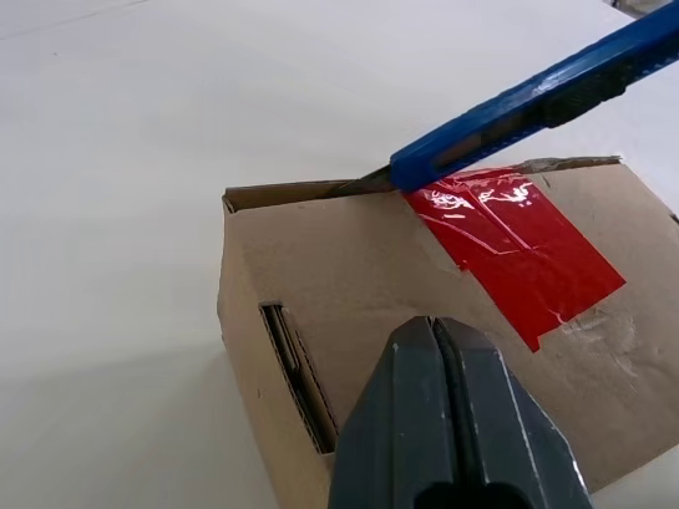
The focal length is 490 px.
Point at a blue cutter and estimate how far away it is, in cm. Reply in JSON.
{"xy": [591, 77], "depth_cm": 12.2}
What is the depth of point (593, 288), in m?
0.132
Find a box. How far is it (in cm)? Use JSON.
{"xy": [624, 326], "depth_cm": 12.8}
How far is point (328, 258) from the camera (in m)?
0.113
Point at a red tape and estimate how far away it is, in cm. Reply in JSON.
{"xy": [500, 229], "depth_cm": 13.6}
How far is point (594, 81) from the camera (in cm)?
12.2
